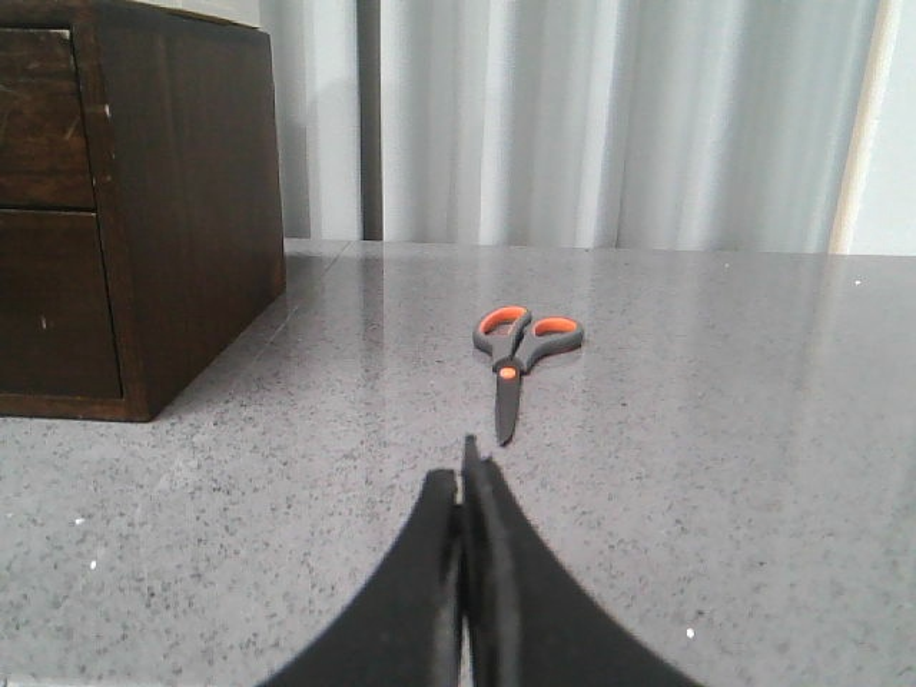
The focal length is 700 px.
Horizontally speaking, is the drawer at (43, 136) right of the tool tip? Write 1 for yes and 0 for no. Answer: 0
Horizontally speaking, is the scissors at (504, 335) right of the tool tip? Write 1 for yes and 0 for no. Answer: 1
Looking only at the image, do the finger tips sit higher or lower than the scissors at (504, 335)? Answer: lower
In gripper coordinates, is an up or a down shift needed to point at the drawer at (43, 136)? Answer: up
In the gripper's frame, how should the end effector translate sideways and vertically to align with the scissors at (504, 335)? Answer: right 0.032 meters, down 0.118 meters
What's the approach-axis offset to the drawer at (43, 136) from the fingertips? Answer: approximately 0.240 meters
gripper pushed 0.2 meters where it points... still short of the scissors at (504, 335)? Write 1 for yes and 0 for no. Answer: 1
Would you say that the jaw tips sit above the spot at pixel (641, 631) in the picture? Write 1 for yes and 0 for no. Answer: 1
